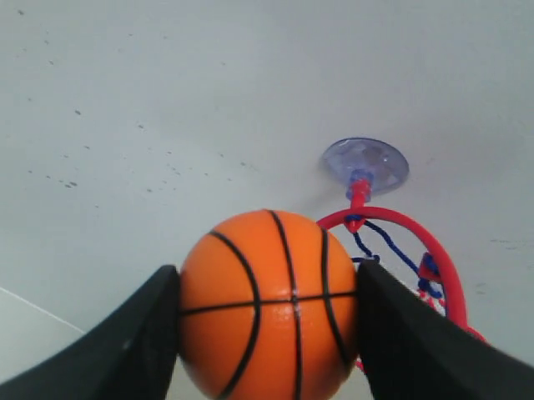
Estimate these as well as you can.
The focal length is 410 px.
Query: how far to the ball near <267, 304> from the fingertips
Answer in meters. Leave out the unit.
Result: 0.024
